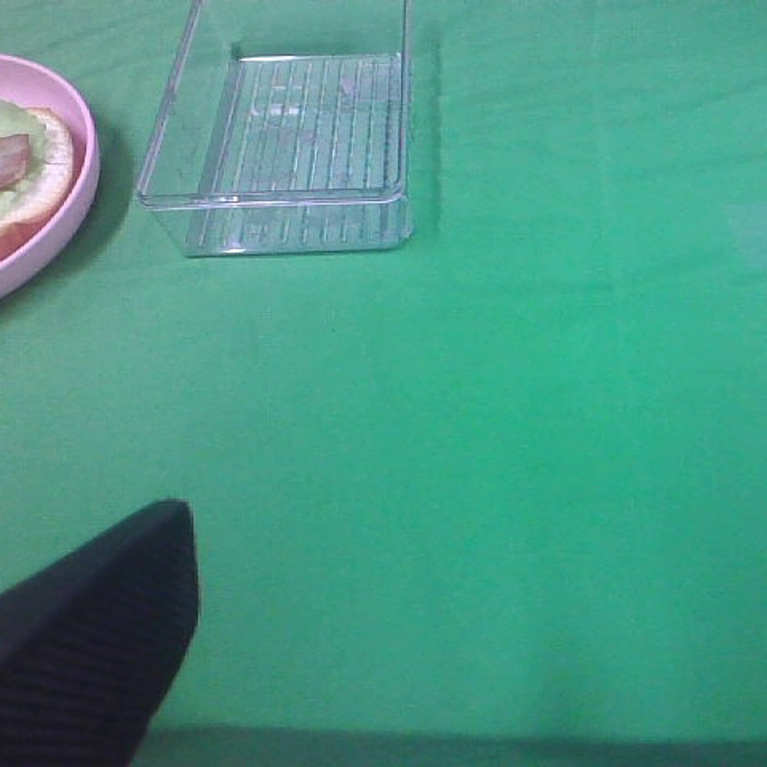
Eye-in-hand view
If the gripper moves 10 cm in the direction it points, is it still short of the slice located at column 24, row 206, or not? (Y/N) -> Y
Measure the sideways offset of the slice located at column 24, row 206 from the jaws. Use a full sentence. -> Relative to the jaws, the side-to-side position of the slice located at column 24, row 206 is 9.6 in left.
